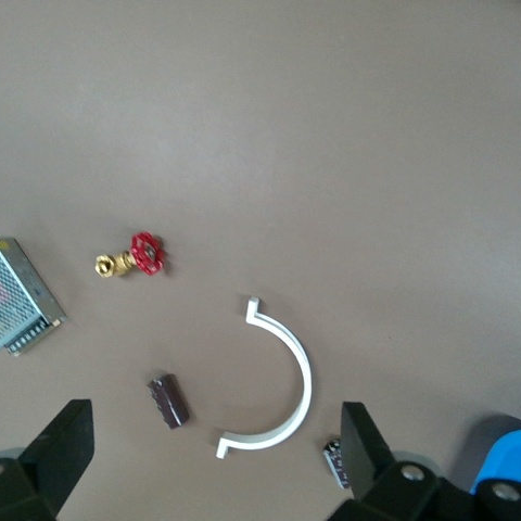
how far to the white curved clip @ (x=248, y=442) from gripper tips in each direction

2 cm to the right, 18 cm down and 32 cm forward to get there.

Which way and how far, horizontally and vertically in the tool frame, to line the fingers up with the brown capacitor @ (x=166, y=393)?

The in-plane displacement from the gripper axis to the brown capacitor @ (x=166, y=393) amounts to 8 cm to the left and 12 cm down.

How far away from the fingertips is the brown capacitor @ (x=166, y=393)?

roughly 37 cm

